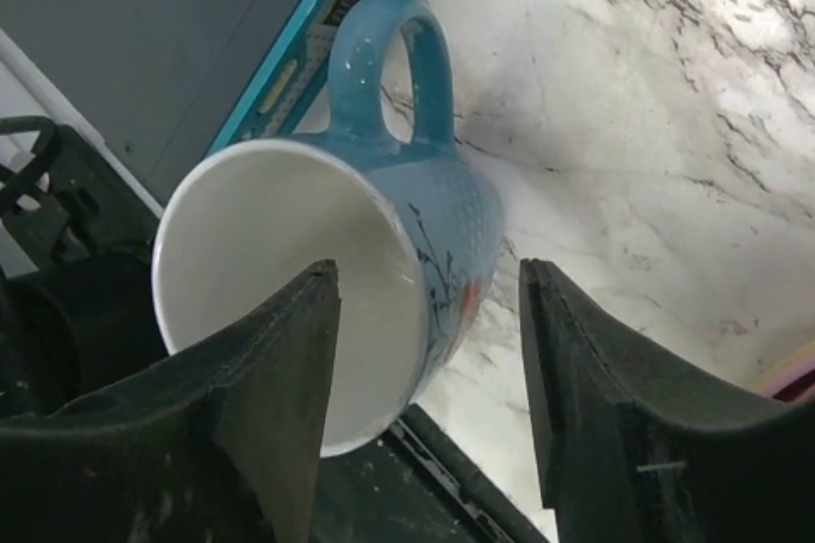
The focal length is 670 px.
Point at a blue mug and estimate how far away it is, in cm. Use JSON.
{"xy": [397, 211], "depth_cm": 15.2}
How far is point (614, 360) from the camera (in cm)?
8.8
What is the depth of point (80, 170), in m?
0.317
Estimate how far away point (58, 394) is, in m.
0.228
